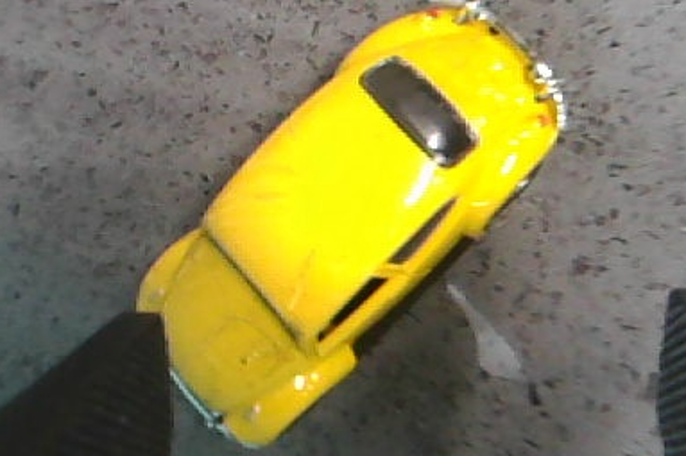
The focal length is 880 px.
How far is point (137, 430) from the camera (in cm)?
9.5
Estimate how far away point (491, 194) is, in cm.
18.0
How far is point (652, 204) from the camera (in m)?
0.188
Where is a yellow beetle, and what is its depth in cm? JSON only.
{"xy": [394, 165], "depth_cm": 17.3}
